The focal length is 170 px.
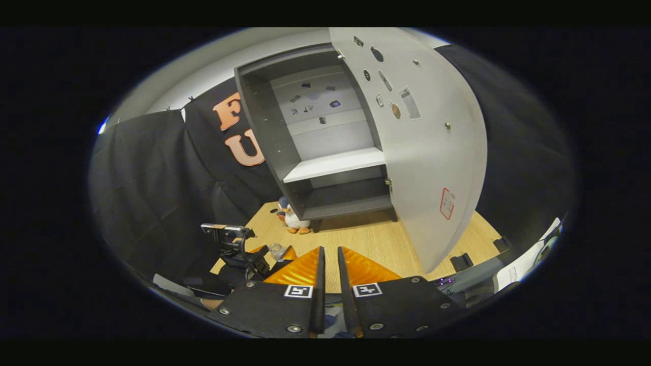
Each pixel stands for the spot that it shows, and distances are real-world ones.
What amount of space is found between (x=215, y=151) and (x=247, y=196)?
45.6 cm

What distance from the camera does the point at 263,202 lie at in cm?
115.8

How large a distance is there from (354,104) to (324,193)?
1.815ft

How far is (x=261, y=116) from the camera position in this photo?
1.601 ft

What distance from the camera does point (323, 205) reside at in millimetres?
764

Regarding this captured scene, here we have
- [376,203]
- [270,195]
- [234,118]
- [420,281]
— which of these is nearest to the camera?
[420,281]

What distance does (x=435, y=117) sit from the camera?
0.135 meters

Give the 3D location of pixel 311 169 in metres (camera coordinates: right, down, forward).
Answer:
(-0.061, -0.081, 0.650)

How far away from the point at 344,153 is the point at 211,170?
0.946 metres

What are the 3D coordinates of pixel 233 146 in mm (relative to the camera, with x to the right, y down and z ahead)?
(-625, -312, 920)

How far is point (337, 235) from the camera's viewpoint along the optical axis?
0.694 meters

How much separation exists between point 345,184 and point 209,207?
3.345 feet

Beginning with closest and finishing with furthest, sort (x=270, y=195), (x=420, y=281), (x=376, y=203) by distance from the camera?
(x=420, y=281) → (x=376, y=203) → (x=270, y=195)

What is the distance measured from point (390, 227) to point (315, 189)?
0.497 metres

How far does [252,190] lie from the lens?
43.00 inches

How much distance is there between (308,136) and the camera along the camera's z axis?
0.784 meters

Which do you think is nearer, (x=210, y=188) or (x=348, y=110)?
(x=348, y=110)

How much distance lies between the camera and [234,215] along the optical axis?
108.4 cm

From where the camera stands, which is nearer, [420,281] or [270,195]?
[420,281]

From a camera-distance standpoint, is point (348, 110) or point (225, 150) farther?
point (225, 150)

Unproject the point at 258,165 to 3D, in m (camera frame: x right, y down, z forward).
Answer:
(-0.452, -0.163, 0.992)

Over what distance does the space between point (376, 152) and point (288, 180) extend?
38.5 centimetres

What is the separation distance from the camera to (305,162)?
2.596ft
